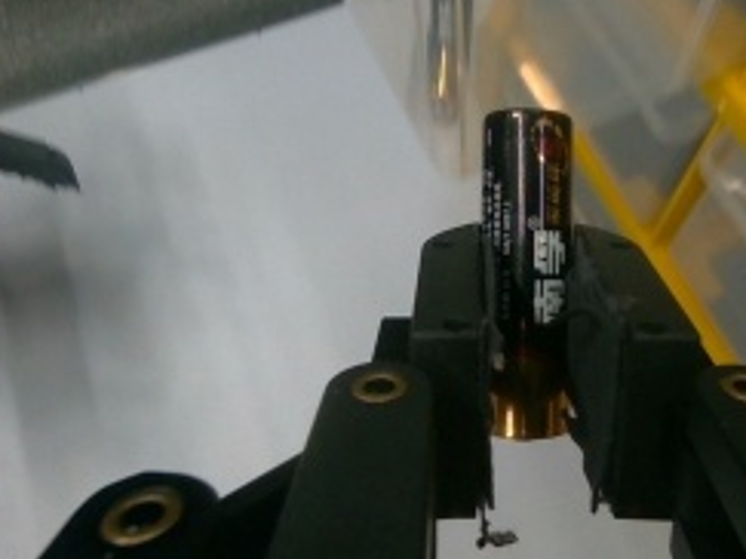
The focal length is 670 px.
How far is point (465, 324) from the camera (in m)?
0.073
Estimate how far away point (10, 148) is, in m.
0.301
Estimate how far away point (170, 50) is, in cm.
130.5
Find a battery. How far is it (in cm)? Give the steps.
Position in the image: (526, 133)
Opposite edges: (528, 109), (528, 437)
Span in the image = 437 - 109 = 328 px
Real span ≈ 4.4 cm
Distance = focal length × real span / span in the image = 670 × 4.4 / 328 = 9.0 cm
